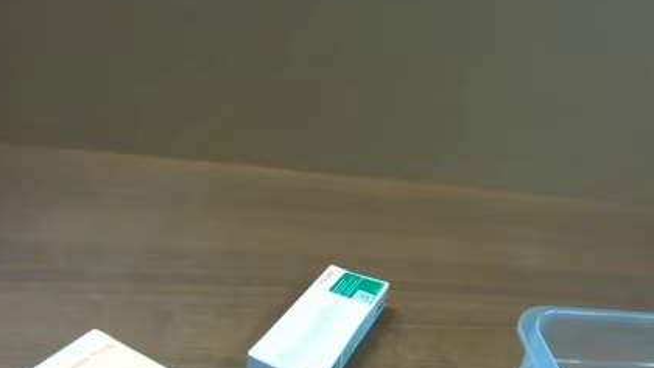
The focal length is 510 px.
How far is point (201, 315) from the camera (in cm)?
36.6
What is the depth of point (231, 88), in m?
0.558
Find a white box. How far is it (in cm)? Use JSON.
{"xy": [298, 359], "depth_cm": 30.5}
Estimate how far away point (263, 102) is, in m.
0.568
